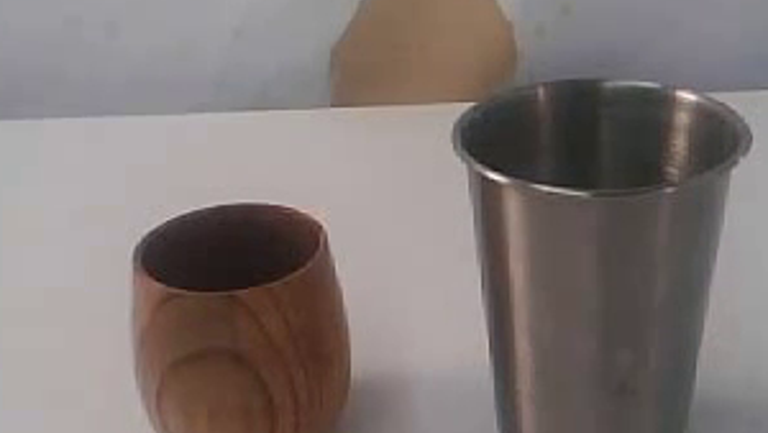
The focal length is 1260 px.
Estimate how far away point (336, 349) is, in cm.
40.5
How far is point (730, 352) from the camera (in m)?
0.47
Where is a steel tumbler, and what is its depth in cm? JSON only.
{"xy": [597, 301], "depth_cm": 35.5}
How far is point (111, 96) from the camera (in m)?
0.73
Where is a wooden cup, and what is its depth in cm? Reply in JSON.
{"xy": [239, 339], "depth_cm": 38.1}
